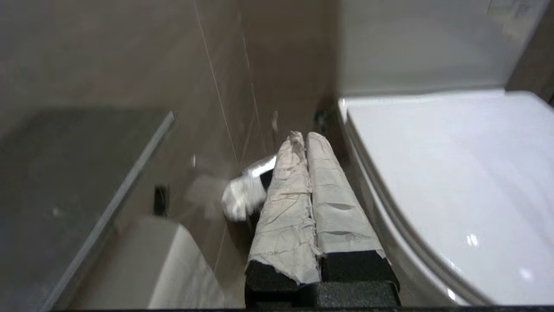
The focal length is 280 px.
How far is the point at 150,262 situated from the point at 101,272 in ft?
0.263

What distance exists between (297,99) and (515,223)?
2.424 feet

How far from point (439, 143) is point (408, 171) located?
10.7cm

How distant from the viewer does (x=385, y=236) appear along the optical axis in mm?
468

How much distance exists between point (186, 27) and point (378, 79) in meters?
0.434

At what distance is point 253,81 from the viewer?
3.181 feet

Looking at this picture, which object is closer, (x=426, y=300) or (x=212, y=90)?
(x=426, y=300)

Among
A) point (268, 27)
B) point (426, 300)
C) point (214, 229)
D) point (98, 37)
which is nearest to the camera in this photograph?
point (98, 37)

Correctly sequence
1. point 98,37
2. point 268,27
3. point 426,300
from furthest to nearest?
point 268,27, point 426,300, point 98,37

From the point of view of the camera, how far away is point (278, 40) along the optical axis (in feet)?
2.879

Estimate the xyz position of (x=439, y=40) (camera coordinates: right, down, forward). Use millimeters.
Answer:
(335, -246, 575)

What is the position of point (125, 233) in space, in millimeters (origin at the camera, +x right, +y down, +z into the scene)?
(-165, 80, 302)

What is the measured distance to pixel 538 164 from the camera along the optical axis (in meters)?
0.465

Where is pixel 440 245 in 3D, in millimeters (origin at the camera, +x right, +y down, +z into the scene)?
(223, 117, 381)

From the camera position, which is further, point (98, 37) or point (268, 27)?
point (268, 27)

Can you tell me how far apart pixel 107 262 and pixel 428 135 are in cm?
56.8

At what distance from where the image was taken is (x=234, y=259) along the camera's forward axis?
687 millimetres

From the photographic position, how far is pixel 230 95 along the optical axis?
0.708 m

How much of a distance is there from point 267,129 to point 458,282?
2.752 feet

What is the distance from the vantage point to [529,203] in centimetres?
41.0

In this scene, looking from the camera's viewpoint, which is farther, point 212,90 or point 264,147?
point 264,147

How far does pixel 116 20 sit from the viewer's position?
29.6cm

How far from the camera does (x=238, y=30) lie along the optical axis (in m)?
0.800
